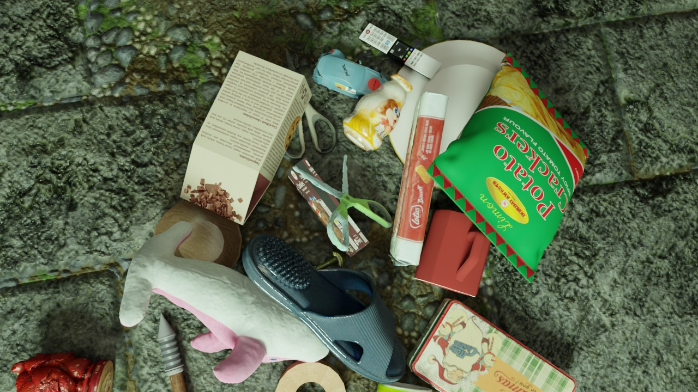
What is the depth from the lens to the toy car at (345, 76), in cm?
71.5
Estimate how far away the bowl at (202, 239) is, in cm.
67.6
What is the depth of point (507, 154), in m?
0.608
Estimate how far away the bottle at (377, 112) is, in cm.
69.2
